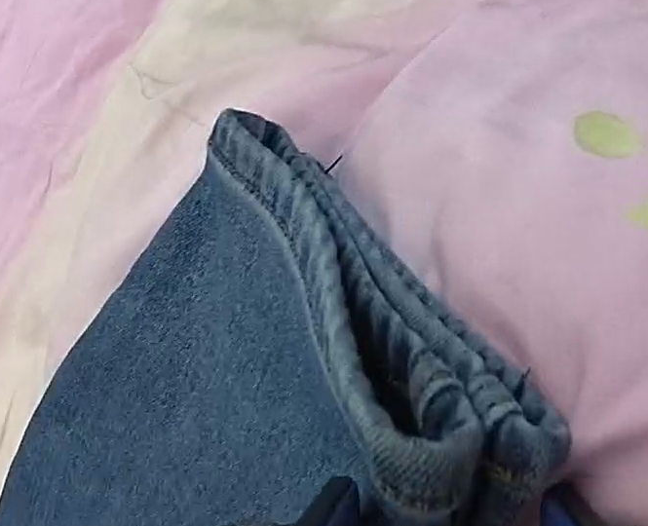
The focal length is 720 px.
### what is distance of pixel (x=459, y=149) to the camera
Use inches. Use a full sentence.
Seen from the camera, pixel (x=459, y=149) lies at a depth of 8.1 in.

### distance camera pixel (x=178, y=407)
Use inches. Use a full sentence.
Pixel (x=178, y=407) lies at roughly 8.1 in from the camera.

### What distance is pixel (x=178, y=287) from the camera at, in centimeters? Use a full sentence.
Relative to the camera, pixel (x=178, y=287) sits at a depth of 22.5 cm.

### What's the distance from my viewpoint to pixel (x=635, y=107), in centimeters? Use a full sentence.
Pixel (x=635, y=107) is at a depth of 17.1 cm.

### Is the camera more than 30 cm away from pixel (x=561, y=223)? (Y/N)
N

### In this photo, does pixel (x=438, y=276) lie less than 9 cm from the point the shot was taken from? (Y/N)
N

